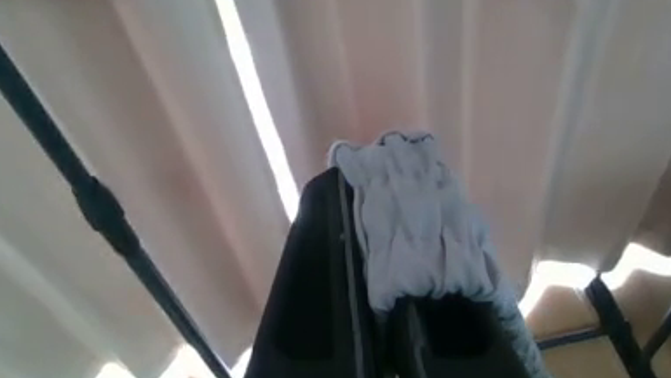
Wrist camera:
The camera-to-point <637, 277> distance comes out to 124 cm.
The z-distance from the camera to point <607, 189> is 102 cm.
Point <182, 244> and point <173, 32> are 39 cm apart.
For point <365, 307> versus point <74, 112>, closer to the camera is point <365, 307>.
